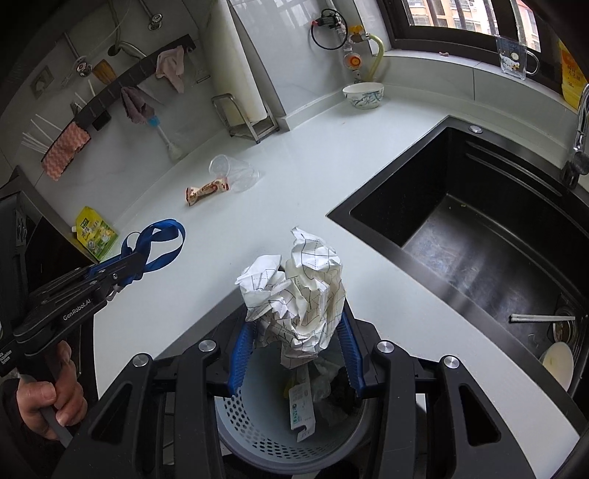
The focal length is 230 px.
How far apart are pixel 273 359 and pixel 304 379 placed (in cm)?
8.1

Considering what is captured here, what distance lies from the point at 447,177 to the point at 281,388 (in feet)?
2.169

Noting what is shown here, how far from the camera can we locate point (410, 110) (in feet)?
1.461

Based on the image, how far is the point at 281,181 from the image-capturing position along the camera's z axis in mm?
417

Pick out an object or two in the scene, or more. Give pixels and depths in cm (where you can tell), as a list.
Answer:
- black sink (479,235): 40.5 cm
- blue strap (162,238)
- crumpled white paper ball (297,287): 10.3 cm
- waste basket (250,423): 31.2 cm

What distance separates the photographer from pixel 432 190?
437 millimetres

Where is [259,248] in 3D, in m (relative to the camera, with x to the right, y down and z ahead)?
(-0.053, -0.004, 0.330)

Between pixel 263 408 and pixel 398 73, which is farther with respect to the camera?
pixel 398 73

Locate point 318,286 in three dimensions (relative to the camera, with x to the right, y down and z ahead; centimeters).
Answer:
(1.0, 1.6, 10.1)

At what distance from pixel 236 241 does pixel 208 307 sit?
11.7 centimetres

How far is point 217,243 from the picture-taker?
375 mm

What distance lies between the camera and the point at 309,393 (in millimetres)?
382

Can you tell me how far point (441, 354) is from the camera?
0.547 feet

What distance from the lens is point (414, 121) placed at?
0.410 m

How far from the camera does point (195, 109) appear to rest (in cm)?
58.7

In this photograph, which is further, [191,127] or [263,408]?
[191,127]

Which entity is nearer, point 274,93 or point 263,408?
point 263,408

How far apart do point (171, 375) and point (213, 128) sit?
0.801 metres
